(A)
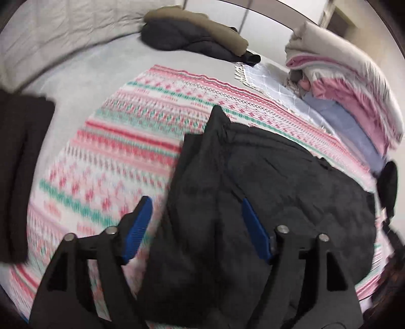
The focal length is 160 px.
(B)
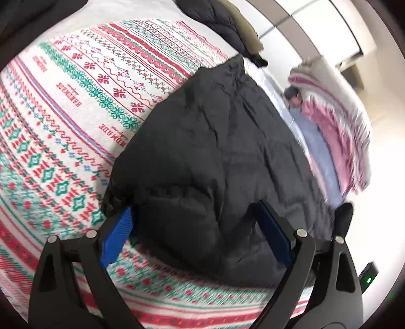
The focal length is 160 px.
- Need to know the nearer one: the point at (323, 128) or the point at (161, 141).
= point at (161, 141)
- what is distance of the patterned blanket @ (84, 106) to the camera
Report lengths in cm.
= 10.0
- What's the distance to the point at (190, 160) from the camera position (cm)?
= 9.7
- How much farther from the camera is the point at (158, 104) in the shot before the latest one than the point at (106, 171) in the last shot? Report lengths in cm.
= 22.8
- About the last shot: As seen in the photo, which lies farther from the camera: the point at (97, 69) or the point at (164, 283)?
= point at (97, 69)
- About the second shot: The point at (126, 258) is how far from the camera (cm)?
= 8.3
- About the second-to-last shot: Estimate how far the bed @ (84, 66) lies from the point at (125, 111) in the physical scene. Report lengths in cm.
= 40.1
